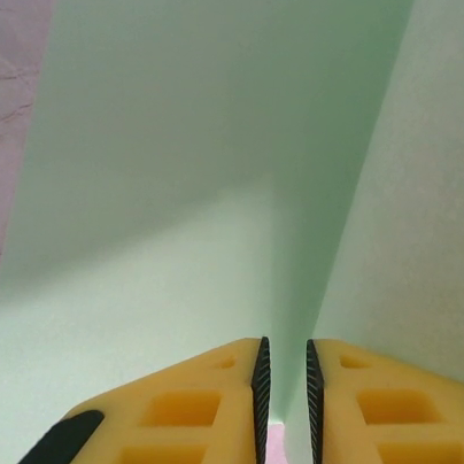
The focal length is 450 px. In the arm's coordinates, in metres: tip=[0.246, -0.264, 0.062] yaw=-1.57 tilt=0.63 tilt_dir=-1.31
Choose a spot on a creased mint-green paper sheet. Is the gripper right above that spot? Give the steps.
Creased mint-green paper sheet: pixel (223, 52)
Spot straight below the gripper: (195, 276)
Gap right in the picture ≈ 0.010 m
Gap up in the picture ≈ 0.060 m
Picture right, in the arm's axes = (cos(yaw), sin(yaw)) = (cos(-1.57), sin(-1.57)) = (0.001, -1.000)
Picture up, in the arm's axes = (-sin(yaw), cos(yaw)) = (1.000, 0.001)
Move = gap right × picture right + gap up × picture up = 0.010 × (0.001, -1.000) + 0.060 × (1.000, 0.001) = (0.060, -0.010) m
Target = tip + move = (0.246, -0.264) + (0.060, -0.010) = (0.306, -0.274) m
Distance to move = √(0.060² + (-0.010)²) = 0.061 m
Lined up (within 0.02 m)? 0.061 ≥ 0.02, so no
